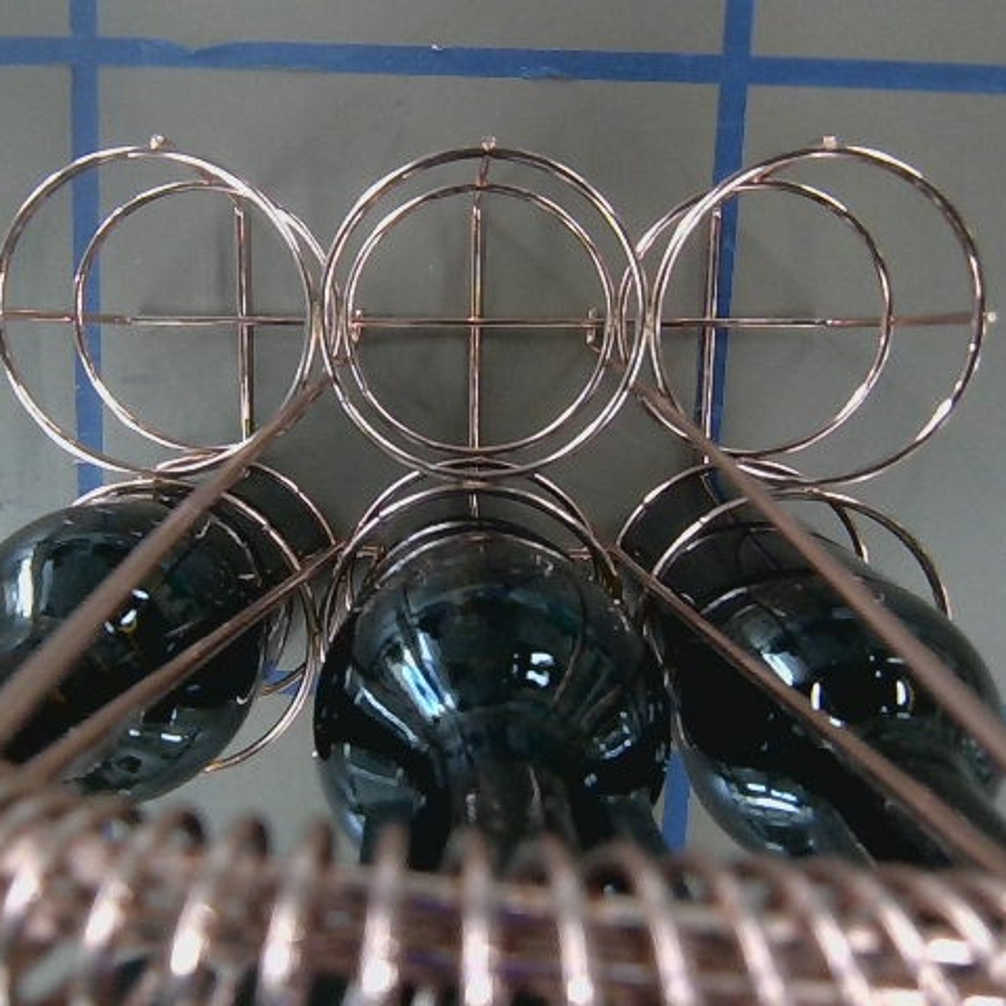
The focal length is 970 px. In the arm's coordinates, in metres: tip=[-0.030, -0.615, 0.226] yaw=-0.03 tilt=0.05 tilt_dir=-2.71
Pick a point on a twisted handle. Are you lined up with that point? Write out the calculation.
Twisted handle: pixel (390, 902)
Going straight down, the gripper lands at: (492, 586)
Error right in the image ~ -0.015 m
Error up in the image ~ 0.020 m (measured parallel to the ground, though from here the point appears below the landing spot)
Image right, in the arm's axes = (cos(yaw), sin(yaw)) = (cos(-0.03), sin(-0.03)) = (1.000, -0.030)
Image up, in the arm's axes = (-sin(yaw), cos(yaw)) = (0.030, 1.000)
Move = error right * image right + error up * image up = -0.015 * (1.000, -0.030) + 0.020 * (0.030, 1.000) = (-0.014, 0.020) m
New position = tip + move = (-0.030, -0.615) + (-0.014, 0.020) = (-0.044, -0.595) m
Length of the move = sqrt((-0.014)**2 + 0.020**2) = 0.024 m
Lined up (within 0.02 m)? 0.024 >= 0.02, so no
